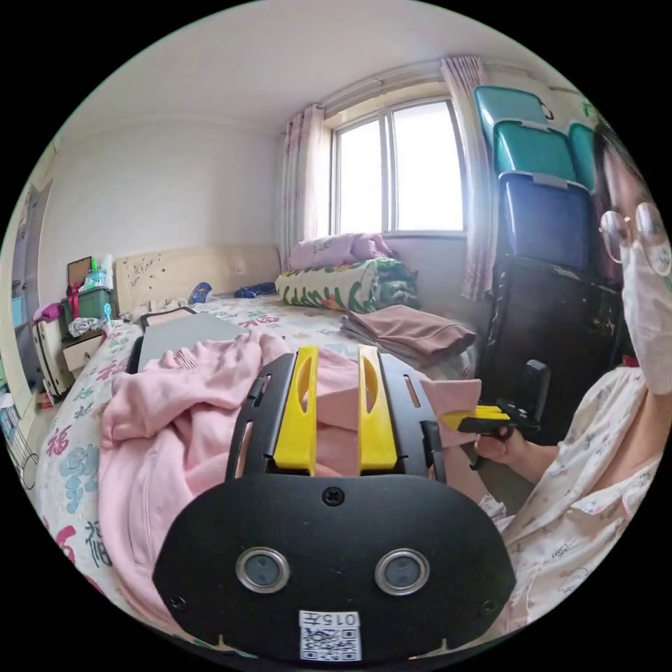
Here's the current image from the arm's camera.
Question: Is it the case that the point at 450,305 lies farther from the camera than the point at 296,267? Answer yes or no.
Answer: No.

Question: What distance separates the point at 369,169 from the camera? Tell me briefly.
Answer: Roughly 5.6 ft from the viewpoint.

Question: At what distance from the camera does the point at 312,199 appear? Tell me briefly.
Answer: The camera is 6.3 ft from the point at 312,199.

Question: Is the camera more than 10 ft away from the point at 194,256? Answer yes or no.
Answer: No.

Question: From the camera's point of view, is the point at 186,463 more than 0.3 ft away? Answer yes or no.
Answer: Yes.

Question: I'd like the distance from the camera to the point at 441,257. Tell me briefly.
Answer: 4.4 ft from the camera.

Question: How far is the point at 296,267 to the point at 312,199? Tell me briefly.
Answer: Roughly 3.3 ft in a straight line.

